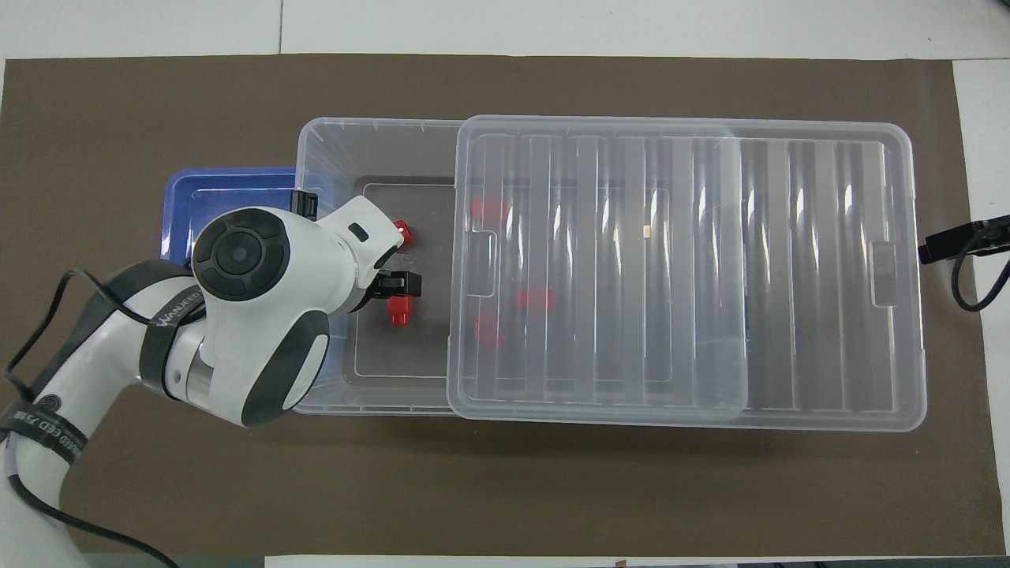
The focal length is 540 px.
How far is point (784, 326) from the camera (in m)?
0.671
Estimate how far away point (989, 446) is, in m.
0.820
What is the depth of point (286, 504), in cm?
81.6
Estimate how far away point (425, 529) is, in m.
0.815
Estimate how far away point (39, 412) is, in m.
0.375
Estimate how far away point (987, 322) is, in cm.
84.9
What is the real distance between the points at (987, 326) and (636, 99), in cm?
65.7
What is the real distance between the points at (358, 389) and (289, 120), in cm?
45.3
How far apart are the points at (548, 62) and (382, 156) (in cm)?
31.3
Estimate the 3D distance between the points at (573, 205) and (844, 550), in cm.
66.6
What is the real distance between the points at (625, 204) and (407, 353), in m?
0.401
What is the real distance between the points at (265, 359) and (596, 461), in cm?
56.6
